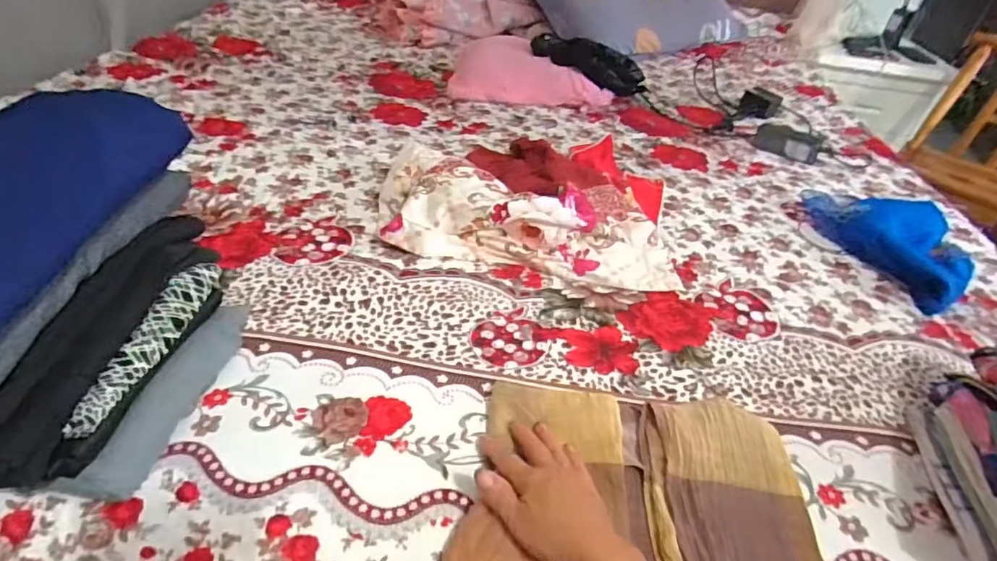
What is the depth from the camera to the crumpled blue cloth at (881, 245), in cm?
87.2
